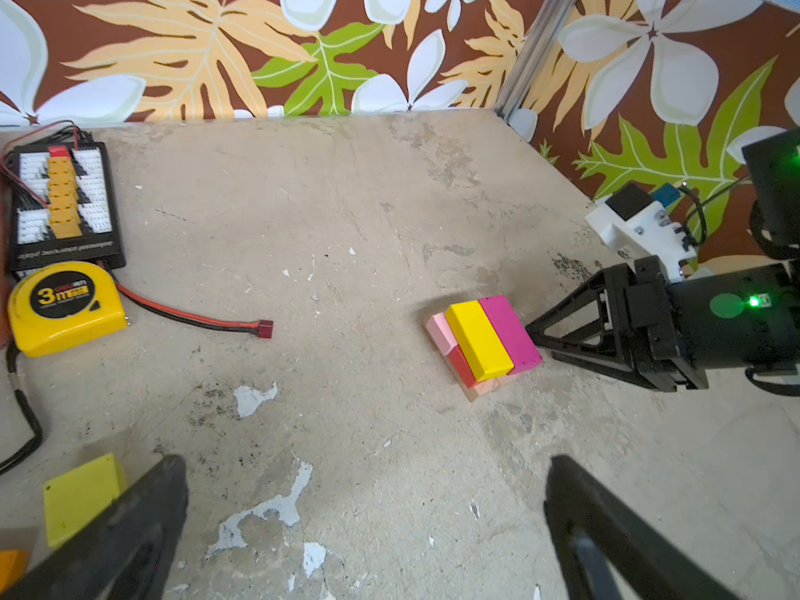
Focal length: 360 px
Carrying the yellow cube at (82,495) to the magenta brick at (509,333) means a horizontal move to the right in the frame.
toward the yellow cube at (82,495), the camera-relative depth direction for the magenta brick at (509,333): closer
the on-screen vertical direction for getting the yellow cube at (82,495) to the magenta brick at (509,333) is up
